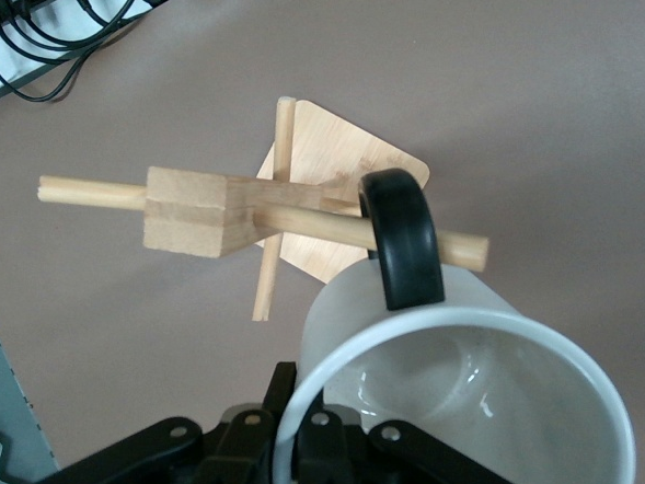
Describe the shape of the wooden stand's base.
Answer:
Square with rounded corners
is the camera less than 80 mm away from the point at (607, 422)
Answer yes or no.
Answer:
no
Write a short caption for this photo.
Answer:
Gripper holding a mug by a wooden rack
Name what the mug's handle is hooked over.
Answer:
A wooden peg
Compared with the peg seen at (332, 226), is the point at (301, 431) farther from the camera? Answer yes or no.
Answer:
no
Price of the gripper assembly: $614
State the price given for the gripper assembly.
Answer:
The gripper assembly is priced at $614.
